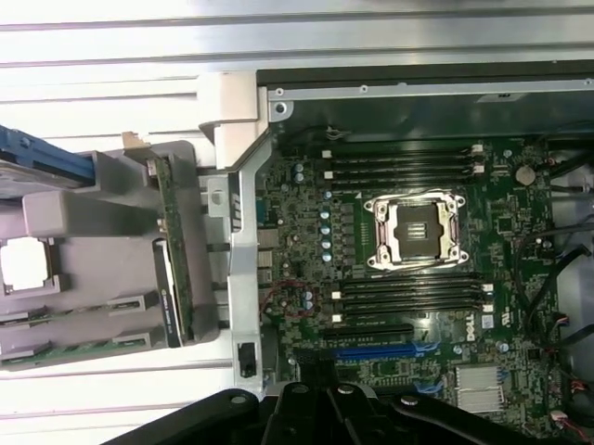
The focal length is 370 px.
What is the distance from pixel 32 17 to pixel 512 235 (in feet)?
1.788

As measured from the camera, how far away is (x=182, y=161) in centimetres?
36.8

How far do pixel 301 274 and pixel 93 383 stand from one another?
0.241 metres

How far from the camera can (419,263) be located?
1.184 feet

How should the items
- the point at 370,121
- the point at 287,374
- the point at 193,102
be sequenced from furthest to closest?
the point at 193,102 > the point at 287,374 > the point at 370,121

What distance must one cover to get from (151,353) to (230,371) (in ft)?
0.271

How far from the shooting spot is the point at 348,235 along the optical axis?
36.0 cm

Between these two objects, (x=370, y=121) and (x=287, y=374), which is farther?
(x=287, y=374)

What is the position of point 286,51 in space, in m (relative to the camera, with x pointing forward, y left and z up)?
(0.383, 0.010, 0.185)

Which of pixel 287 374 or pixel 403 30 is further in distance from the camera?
pixel 403 30

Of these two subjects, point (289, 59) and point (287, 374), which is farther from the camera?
point (289, 59)

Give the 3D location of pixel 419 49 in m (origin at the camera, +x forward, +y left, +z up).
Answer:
(0.384, -0.130, 0.188)

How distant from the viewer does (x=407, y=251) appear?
0.360 metres

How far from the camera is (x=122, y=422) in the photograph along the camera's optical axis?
0.369 meters

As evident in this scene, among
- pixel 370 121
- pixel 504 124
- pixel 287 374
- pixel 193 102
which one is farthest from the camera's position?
pixel 193 102

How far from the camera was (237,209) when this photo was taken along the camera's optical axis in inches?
8.89

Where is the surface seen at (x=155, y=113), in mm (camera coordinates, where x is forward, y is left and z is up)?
(379, 147, 118)

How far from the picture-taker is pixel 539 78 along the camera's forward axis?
8.78 inches

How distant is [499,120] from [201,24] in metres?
0.307

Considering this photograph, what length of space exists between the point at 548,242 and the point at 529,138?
108 mm

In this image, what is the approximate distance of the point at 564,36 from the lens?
0.386m

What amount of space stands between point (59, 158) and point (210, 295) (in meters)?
0.181

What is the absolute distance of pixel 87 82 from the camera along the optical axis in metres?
0.378
